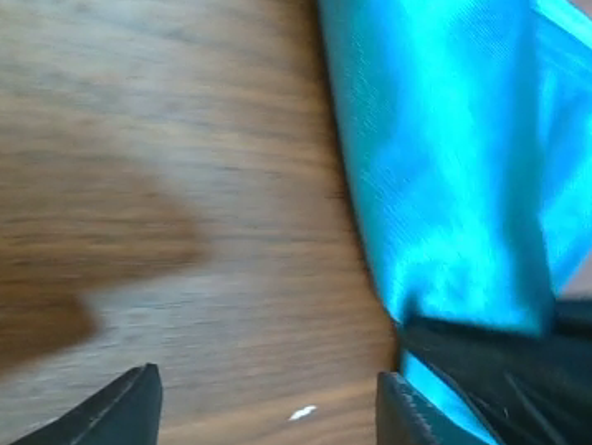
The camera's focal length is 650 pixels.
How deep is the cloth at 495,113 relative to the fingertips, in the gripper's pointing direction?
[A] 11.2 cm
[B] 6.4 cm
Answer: B
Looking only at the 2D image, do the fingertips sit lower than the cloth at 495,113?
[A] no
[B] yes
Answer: B
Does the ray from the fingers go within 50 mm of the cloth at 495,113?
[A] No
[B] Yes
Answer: A
